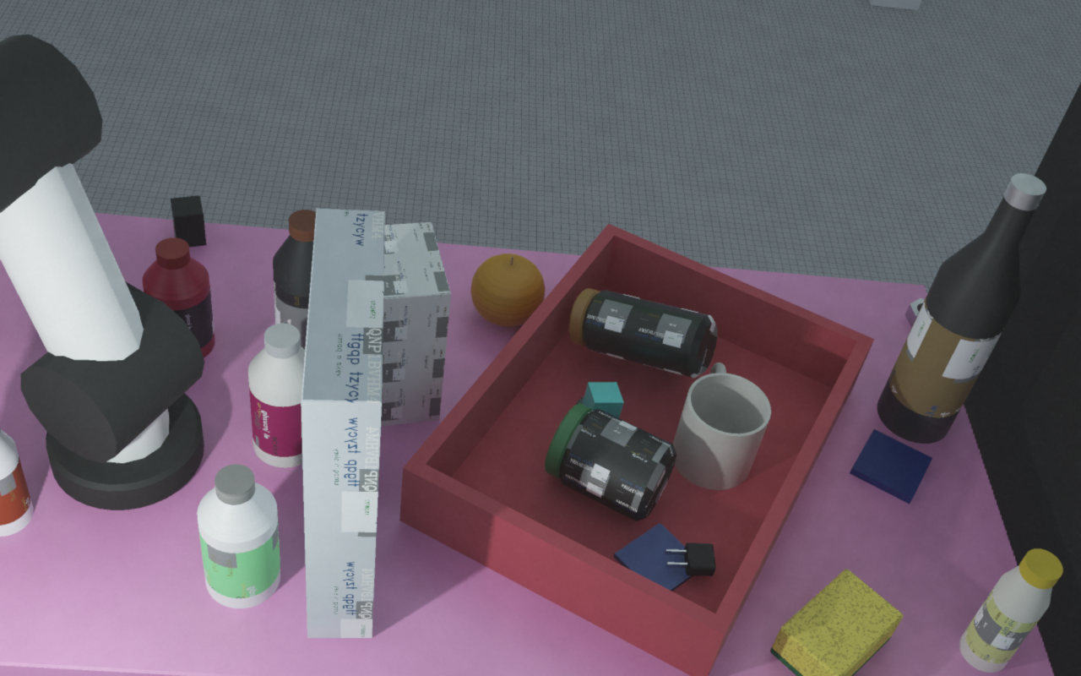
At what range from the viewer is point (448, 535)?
107.8 centimetres

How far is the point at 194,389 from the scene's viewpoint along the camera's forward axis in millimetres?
1182

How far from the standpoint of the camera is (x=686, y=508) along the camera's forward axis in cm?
114.7

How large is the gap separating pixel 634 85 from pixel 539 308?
1699mm

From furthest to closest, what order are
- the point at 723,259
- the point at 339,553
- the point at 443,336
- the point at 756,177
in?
1. the point at 756,177
2. the point at 723,259
3. the point at 443,336
4. the point at 339,553

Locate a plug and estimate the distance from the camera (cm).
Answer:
[695, 559], 108.0 cm

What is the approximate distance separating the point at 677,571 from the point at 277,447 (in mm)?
374

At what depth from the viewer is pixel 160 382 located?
1025mm

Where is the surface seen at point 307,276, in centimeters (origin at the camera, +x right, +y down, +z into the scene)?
(-21.4, -5.6, 113.3)

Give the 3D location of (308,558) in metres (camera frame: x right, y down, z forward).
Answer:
(-0.175, 0.166, 0.929)

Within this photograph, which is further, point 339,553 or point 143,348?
point 143,348

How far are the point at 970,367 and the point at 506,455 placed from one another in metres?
0.447

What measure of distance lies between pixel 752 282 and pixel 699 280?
13.1cm

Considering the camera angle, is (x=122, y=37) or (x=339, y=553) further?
(x=122, y=37)

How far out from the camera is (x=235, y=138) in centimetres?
249.5

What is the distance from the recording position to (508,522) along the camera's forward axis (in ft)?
3.354

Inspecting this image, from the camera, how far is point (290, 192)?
94.32 inches

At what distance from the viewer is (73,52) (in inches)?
103.82

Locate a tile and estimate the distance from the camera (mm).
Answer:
[654, 558], 1096 mm
